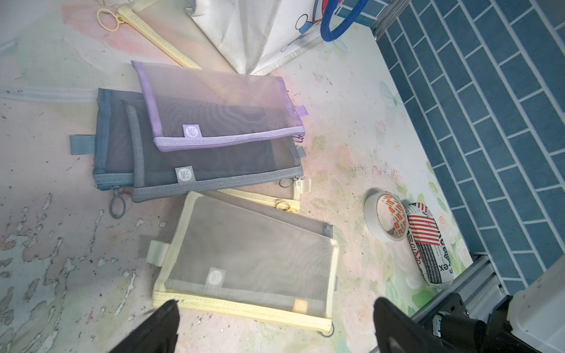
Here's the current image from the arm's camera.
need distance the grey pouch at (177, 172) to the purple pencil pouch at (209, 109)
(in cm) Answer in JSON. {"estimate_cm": 10.2}
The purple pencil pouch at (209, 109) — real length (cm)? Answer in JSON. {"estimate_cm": 22.3}
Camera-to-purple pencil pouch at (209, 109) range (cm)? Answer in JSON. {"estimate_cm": 28.6}
